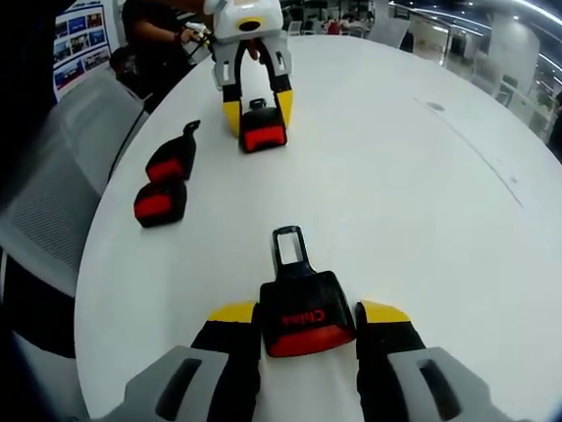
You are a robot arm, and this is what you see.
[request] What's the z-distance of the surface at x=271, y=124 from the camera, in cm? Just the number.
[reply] 20.4
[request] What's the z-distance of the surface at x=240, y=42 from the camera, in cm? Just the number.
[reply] 18.9
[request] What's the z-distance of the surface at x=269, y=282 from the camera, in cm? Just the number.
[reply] 13.0
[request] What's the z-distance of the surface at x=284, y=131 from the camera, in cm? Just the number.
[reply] 21.0
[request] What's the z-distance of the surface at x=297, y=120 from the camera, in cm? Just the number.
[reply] 25.8
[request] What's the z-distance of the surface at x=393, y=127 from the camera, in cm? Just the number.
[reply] 23.3
